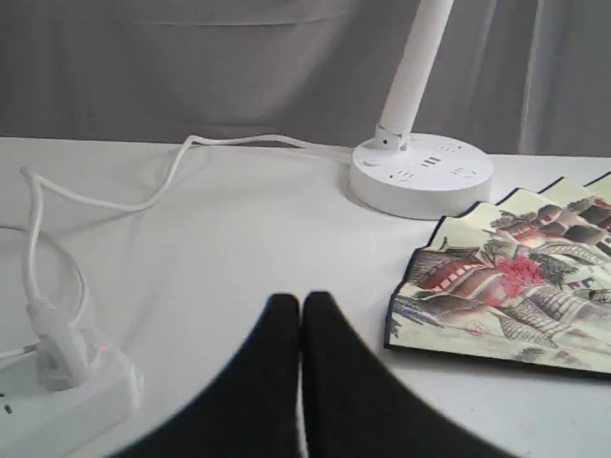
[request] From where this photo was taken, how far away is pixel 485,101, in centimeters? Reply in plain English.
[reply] The range from the camera to pixel 485,101 is 131.9 cm.
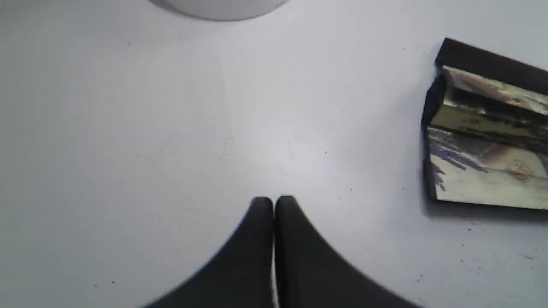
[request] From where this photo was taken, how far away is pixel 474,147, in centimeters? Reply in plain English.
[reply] The range from the camera to pixel 474,147 is 26.0 cm.
